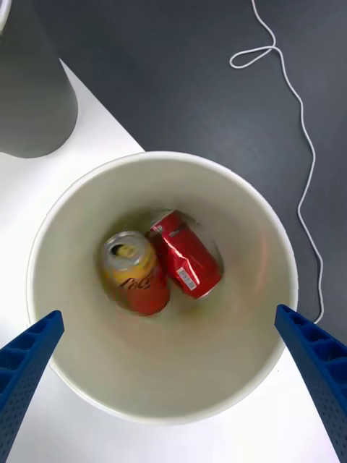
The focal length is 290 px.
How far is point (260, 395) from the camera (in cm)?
45.3
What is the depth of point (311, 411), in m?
0.46
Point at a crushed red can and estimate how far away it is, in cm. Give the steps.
Position in the image: (183, 255)
Opposite edges: (157, 221), (210, 291)
Size in pixels = √((210 − 157)² + (291 − 221)²) = 88 px
Physical size ≈ 11.8 cm
Depth = focal length × physical size / size in pixels = 290 × 11.8 / 88 = 38.9 cm
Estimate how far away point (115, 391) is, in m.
0.23
